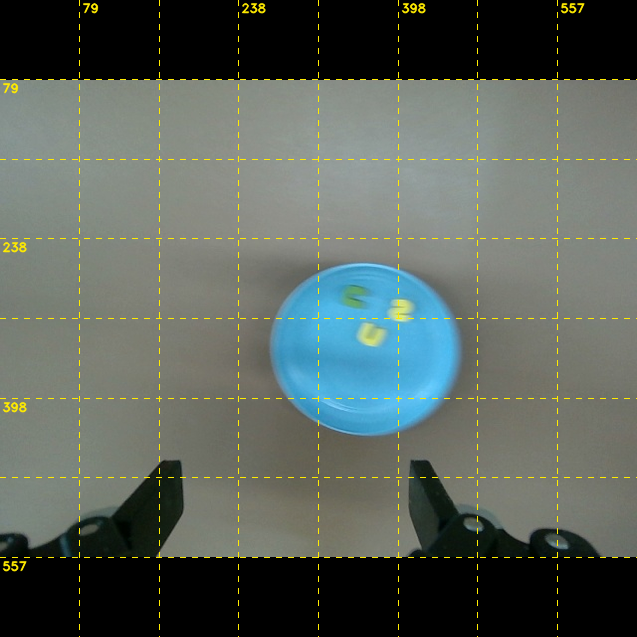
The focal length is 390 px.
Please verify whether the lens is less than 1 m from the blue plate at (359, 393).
yes
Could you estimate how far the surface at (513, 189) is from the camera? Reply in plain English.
0.381 m or so.
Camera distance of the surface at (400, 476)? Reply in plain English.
Depth: 0.482 m.
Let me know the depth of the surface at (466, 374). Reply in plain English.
Somewhere near 0.437 m.
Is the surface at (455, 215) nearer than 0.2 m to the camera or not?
no
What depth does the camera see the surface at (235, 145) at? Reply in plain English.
0.397 m.
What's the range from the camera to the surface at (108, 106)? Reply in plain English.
I'd estimate 0.400 m.
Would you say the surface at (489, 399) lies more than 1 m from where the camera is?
no
